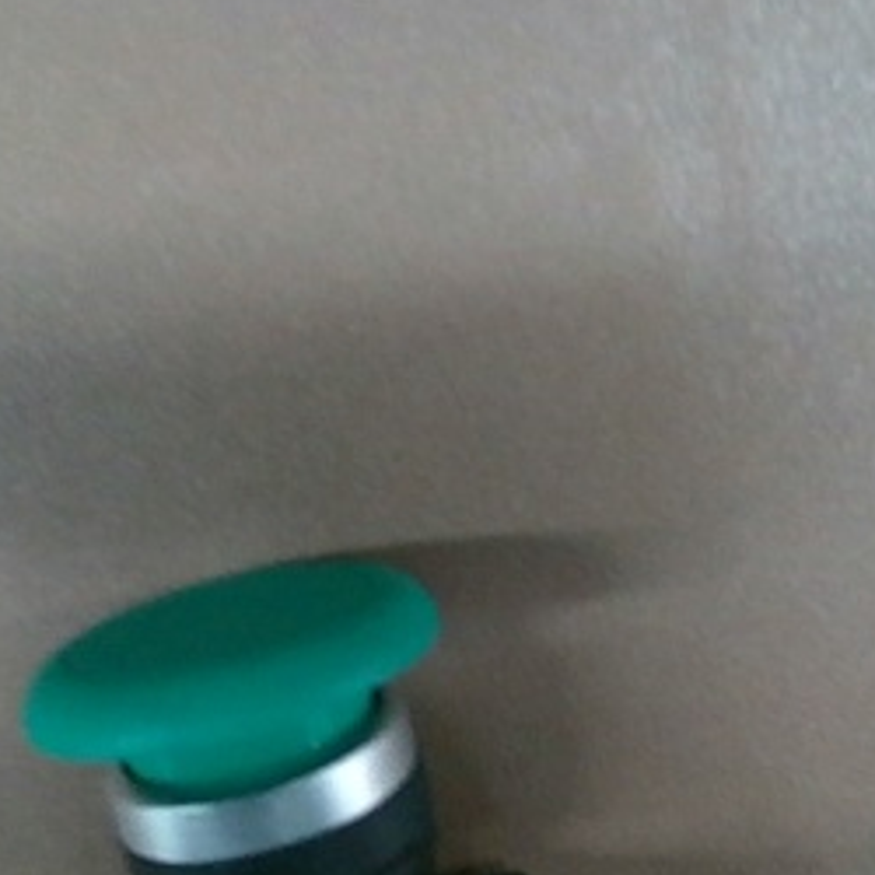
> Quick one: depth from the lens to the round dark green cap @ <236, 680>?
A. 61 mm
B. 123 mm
B. 123 mm
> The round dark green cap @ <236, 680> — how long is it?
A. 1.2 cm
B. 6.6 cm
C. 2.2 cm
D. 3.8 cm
D. 3.8 cm
